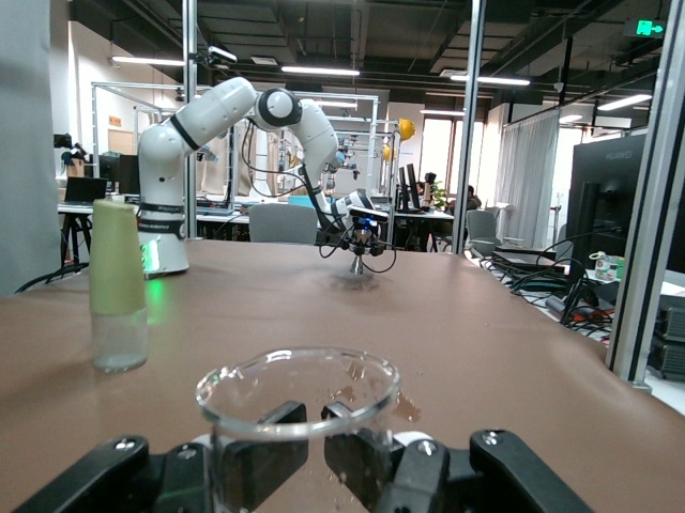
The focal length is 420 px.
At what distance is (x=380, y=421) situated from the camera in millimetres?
107

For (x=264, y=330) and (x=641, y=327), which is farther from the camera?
(x=264, y=330)

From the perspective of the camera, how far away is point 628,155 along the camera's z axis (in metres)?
1.062

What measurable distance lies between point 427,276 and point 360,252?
0.851ft

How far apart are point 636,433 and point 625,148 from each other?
0.852m

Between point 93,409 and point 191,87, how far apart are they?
5.059ft

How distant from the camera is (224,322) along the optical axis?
80.8 cm

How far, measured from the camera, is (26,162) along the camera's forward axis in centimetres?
163.9

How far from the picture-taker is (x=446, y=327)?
2.812ft

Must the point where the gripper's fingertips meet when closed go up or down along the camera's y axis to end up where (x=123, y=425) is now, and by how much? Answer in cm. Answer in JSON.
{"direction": "down", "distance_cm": 12.9}

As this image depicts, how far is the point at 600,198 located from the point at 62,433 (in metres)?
1.295

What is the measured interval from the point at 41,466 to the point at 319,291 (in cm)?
73.3

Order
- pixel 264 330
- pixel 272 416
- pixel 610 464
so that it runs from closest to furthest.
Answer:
pixel 272 416 → pixel 610 464 → pixel 264 330

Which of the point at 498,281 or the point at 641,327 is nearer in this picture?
the point at 641,327

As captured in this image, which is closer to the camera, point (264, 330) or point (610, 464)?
point (610, 464)

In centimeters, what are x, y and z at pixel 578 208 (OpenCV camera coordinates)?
(71.2, -15.1, 125.4)

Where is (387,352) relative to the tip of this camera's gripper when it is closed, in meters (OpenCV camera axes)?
(0.085, 0.102, 0.548)

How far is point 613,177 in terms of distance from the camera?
1.108m

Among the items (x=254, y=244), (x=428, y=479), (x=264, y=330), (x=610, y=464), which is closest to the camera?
(x=428, y=479)

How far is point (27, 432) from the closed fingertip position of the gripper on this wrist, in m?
0.448

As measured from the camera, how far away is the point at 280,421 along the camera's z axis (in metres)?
0.126

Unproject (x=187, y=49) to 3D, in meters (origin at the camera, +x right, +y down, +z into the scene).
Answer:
(-0.634, -0.845, 1.661)

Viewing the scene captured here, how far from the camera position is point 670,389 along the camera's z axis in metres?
0.649

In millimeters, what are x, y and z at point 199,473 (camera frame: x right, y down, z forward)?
(-37, 56, 106)

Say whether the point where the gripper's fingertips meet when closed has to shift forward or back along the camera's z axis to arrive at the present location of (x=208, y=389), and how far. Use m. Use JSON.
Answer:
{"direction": "back", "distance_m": 0.044}

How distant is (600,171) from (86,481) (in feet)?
4.482

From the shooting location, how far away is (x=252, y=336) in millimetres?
748
